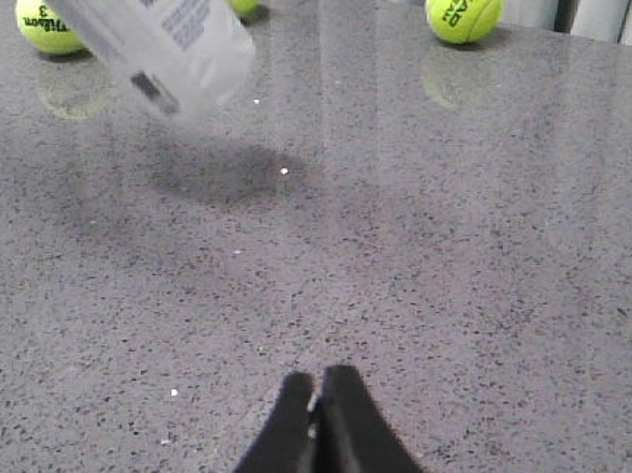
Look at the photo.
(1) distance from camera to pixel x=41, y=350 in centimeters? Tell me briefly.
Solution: Maybe 36.3 cm.
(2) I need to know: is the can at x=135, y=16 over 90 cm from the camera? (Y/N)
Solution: N
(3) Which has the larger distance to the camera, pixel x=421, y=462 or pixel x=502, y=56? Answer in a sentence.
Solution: Pixel x=502, y=56 is deeper.
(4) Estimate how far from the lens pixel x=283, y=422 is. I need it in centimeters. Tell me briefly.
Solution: Looks like 9.4 cm.
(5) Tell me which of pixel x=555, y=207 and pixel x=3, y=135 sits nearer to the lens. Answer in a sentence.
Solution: Pixel x=555, y=207 is closer.
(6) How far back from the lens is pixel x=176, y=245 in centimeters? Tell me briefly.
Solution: Roughly 43.0 cm.
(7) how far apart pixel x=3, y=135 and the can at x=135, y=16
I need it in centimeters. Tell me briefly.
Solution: Close to 22.8 cm.
